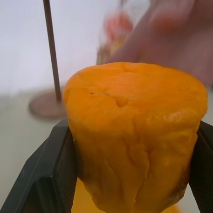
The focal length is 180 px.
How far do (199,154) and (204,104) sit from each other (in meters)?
0.020

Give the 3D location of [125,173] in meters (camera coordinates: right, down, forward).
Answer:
(0.007, 0.025, 0.067)

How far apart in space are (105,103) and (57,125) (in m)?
0.027

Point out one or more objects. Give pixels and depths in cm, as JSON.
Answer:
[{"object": "fruit", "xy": [136, 138], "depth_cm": 5.9}]

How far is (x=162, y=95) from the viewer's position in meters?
0.065

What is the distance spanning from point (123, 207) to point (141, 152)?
30 mm

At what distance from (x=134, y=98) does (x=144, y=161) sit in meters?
0.022

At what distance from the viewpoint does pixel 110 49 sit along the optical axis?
48.8 centimetres

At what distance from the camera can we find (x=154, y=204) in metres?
0.073

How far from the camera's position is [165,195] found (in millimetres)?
71

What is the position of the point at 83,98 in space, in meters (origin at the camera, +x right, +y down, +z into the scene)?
(-0.008, -0.003, 0.069)

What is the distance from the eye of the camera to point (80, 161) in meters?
0.077

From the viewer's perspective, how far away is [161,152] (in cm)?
6.2

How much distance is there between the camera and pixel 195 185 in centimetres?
7.4

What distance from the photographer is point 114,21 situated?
0.469 metres
